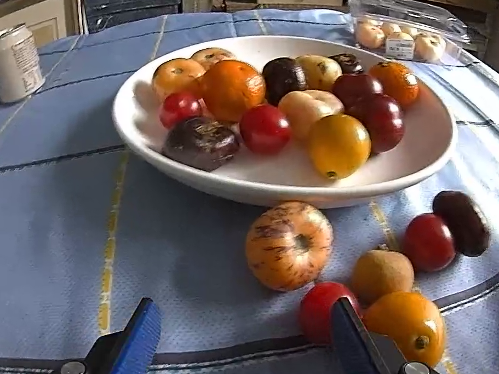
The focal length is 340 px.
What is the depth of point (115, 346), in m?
0.086
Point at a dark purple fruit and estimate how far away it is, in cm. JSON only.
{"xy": [462, 223], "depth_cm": 15.1}
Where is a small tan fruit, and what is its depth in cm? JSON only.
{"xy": [382, 276], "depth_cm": 14.0}
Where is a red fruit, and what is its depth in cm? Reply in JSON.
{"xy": [429, 242], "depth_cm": 15.3}
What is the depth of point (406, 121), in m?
0.247
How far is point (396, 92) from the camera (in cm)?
23.9
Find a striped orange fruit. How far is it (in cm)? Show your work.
Location: (289, 245)
Endpoints: (247, 265), (331, 226)
Size in the image = sqrt((331 - 247)**2 + (265 - 226)**2) = 93 px
True size ~ 4.1 cm
Distance = focal length * true size / size in the image = 340 * 4.1 / 93 = 15.0 cm
